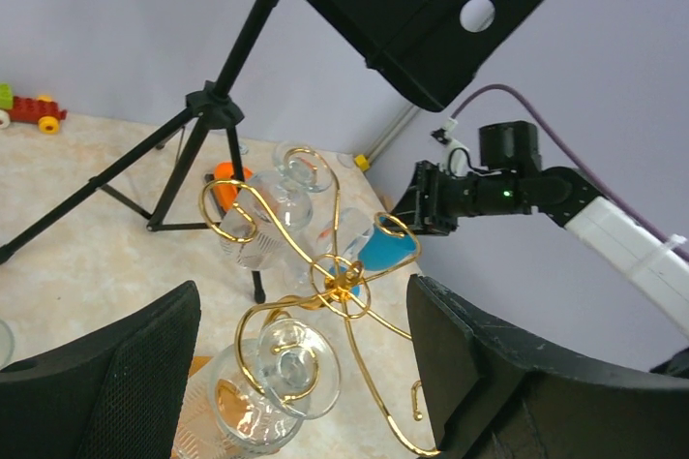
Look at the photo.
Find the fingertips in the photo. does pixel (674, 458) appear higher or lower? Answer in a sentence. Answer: Pixel (674, 458) is lower in the photo.
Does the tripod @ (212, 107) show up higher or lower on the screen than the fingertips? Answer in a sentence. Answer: The tripod @ (212, 107) is higher in the photo.
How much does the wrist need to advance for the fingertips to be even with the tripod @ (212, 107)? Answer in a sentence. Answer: The along-axis distance from the fingertips to the tripod @ (212, 107) works out to 32.1 cm.
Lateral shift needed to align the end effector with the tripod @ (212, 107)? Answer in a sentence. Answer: For the fingers to line up with the tripod @ (212, 107), the hand should shift 10.7 cm to the left.
